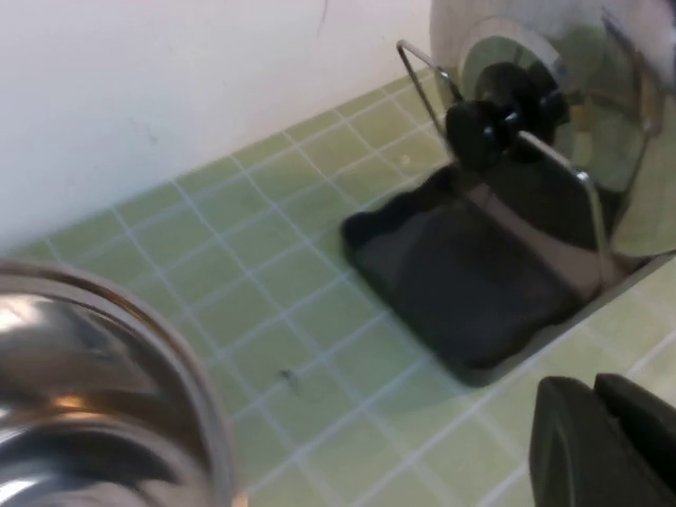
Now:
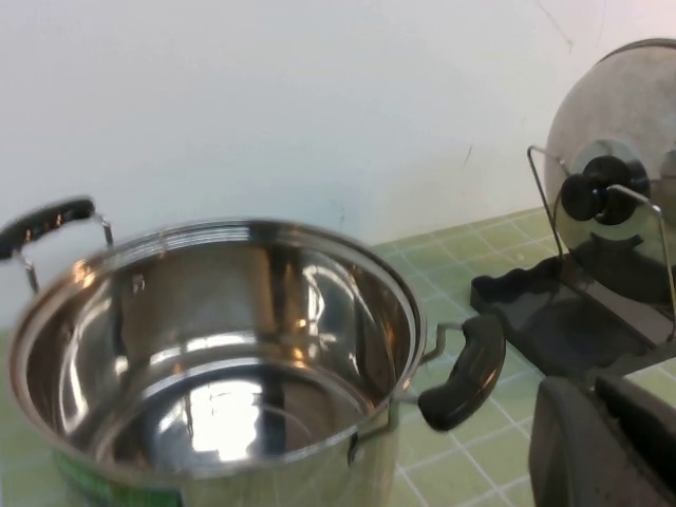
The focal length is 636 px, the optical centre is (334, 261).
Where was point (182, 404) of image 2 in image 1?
out of view
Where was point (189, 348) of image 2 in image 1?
out of view
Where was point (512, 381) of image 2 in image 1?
[400, 381]
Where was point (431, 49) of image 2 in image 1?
out of view
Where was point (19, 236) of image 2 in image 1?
out of view
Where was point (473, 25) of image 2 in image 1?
out of view
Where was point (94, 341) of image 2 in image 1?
out of view
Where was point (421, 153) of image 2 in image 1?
[250, 34]
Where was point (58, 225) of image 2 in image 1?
out of view
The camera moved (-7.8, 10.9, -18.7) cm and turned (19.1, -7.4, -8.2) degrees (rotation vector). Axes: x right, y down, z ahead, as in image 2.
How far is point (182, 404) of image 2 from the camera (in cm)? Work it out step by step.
In image 1: out of view, so can't triangulate
Depth by eye ≈ 48.3 cm
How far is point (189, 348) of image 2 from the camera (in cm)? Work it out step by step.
In image 1: out of view, so can't triangulate
Depth by eye ≈ 50.0 cm
